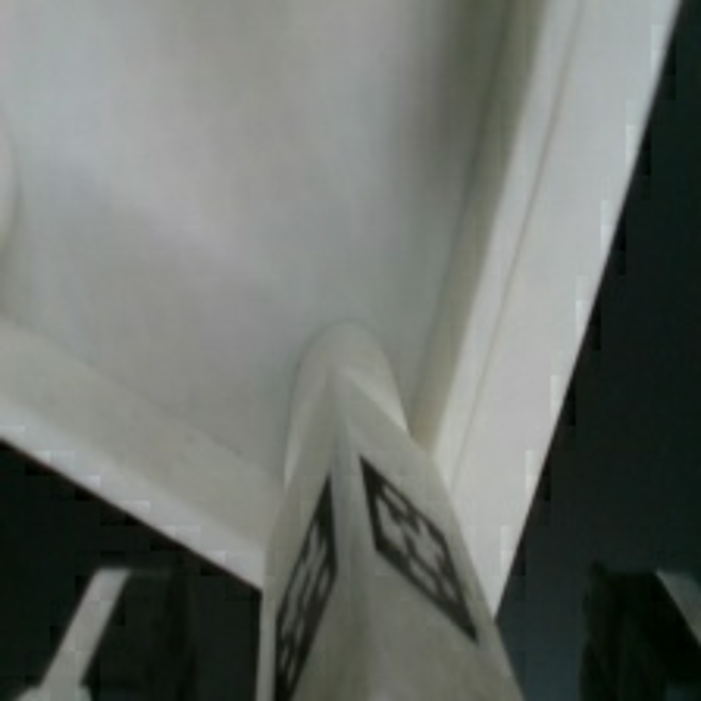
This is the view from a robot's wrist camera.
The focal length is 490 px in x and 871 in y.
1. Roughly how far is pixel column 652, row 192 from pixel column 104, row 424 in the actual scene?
They're about 17.0 cm apart.
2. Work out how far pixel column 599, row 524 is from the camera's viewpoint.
The depth is 16.6 cm.
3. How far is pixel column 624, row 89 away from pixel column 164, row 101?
~11.9 cm
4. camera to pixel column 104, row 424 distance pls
Somewhere near 15.1 cm.
